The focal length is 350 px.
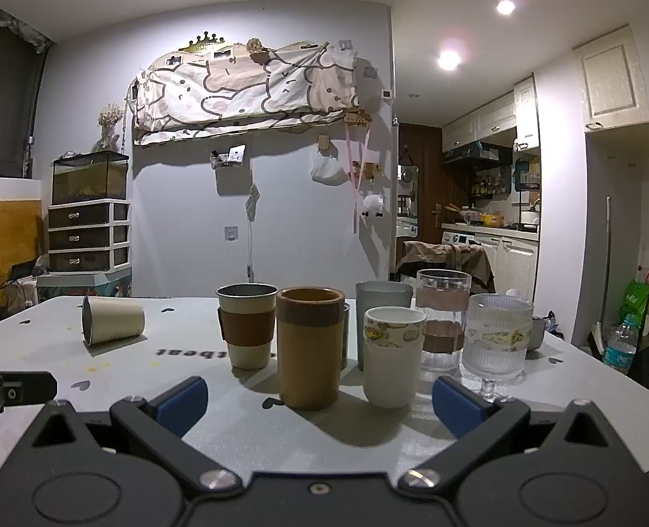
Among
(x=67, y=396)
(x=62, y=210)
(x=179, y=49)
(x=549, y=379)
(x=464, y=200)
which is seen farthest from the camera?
(x=464, y=200)

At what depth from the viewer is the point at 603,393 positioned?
0.323 metres

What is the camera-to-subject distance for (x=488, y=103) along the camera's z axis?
2.402 metres

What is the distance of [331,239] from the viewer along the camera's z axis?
141.1 cm

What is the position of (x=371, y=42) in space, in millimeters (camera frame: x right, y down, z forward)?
(206, -981, 1308)

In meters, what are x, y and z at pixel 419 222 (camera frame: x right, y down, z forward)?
(0.977, -0.431, 3.516)

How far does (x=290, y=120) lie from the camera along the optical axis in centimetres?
130.2

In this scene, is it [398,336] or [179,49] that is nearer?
[398,336]

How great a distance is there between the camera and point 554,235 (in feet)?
5.531

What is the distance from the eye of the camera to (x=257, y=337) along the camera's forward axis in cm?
42.8

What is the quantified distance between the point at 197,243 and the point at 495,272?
2045 mm

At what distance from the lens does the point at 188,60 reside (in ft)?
4.114

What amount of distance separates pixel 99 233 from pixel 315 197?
0.870 meters

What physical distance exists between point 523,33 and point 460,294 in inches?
68.08

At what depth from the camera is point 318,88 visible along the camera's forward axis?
1.292 m

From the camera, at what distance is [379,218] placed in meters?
1.410

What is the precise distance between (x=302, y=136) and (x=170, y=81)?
0.639 m

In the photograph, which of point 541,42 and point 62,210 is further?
point 541,42

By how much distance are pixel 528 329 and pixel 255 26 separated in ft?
5.130

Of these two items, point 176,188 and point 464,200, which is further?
point 464,200

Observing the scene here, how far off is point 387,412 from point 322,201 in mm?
1129

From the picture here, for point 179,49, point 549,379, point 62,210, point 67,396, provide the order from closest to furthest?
point 67,396 → point 549,379 → point 62,210 → point 179,49

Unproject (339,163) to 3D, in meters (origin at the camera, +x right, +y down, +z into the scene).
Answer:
(0.060, -0.405, 1.368)
